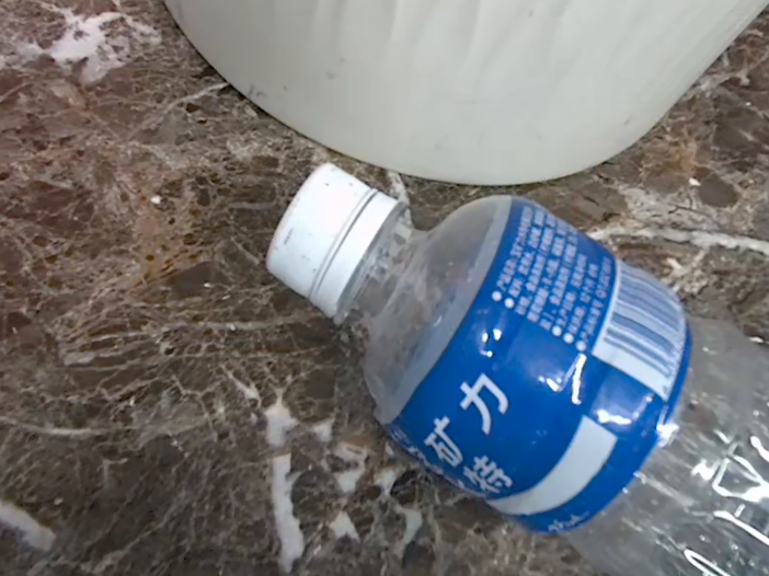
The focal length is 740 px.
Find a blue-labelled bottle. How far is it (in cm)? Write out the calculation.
Pixel: (603, 413)
Endpoints: (556, 532), (688, 318)
Apparent size = sqrt((688 - 556)^2 + (532 - 318)^2) = 251 px
Real size: about 5.1 cm
Depth = focal length * real size / apparent size = 740 * 5.1 / 251 = 15.0 cm
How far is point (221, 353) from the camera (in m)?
0.20
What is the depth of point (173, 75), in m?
0.23
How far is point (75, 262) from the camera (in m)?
0.20
